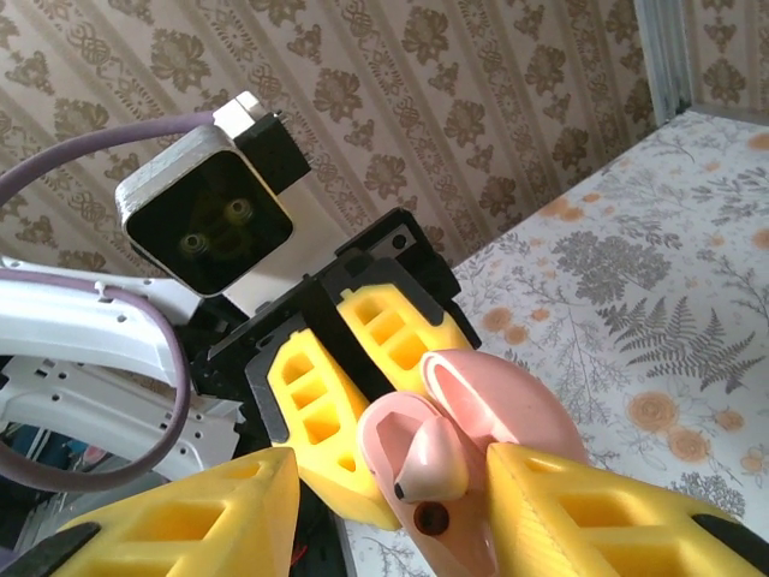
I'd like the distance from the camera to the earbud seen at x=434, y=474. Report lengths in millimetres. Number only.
93
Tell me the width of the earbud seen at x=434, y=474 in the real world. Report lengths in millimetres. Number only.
12
